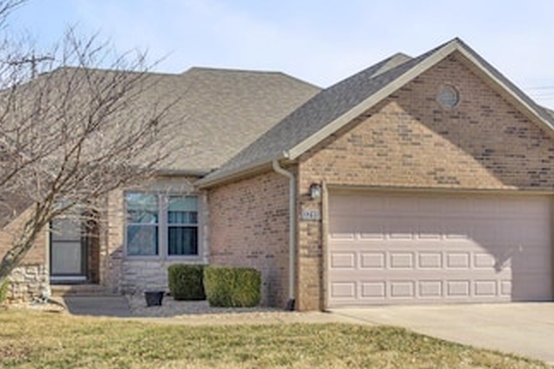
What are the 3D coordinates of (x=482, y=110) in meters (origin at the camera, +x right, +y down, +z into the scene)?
(4.01, -1.44, 17.27)

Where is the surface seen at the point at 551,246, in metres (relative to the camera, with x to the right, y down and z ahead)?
(5.54, 1.25, 17.88)

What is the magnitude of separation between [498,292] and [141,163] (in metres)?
7.53

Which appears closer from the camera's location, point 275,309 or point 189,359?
point 189,359

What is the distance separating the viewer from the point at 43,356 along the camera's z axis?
1141 centimetres

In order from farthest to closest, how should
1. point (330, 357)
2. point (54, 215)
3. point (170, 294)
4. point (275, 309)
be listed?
1. point (170, 294)
2. point (275, 309)
3. point (54, 215)
4. point (330, 357)

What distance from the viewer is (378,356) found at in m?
10.5

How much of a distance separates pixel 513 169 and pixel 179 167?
26.2ft

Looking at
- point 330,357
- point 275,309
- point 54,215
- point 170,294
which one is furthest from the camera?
point 170,294

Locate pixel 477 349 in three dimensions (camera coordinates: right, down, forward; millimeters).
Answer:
(2469, 2026, 10918)

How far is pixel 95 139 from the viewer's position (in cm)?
1267

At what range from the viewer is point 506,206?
1770cm

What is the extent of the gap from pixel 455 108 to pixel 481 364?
8030 mm

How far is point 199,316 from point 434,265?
4.80 m

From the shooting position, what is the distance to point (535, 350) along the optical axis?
1100cm

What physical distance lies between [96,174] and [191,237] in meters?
9.51

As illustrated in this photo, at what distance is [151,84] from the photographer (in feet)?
76.6

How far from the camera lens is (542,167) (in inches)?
694

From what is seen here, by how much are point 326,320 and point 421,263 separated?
3.41m

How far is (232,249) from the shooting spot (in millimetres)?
19792

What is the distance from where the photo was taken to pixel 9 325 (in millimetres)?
14139

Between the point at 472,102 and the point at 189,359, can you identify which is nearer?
the point at 189,359

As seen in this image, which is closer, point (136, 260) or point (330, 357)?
point (330, 357)
